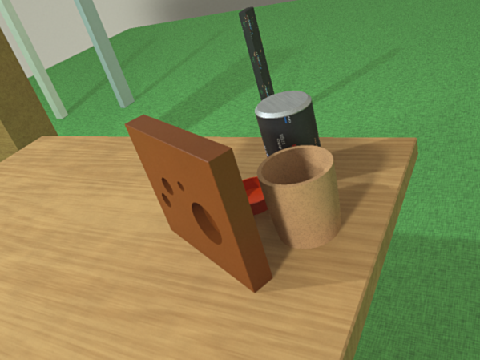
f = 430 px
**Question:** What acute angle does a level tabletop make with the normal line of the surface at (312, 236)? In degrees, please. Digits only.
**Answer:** 5

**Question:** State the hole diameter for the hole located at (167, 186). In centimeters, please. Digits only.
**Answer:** 2.3

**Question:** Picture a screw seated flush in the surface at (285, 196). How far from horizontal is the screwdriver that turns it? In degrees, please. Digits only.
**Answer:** 1

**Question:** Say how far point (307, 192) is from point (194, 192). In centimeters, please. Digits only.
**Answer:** 11.1

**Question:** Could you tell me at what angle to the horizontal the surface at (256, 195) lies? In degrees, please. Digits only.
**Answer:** 0

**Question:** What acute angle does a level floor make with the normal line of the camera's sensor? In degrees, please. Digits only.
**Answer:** 30

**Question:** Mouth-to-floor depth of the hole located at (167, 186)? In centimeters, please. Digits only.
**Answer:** 0.6

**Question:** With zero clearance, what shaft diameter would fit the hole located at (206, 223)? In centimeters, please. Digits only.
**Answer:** 5.1

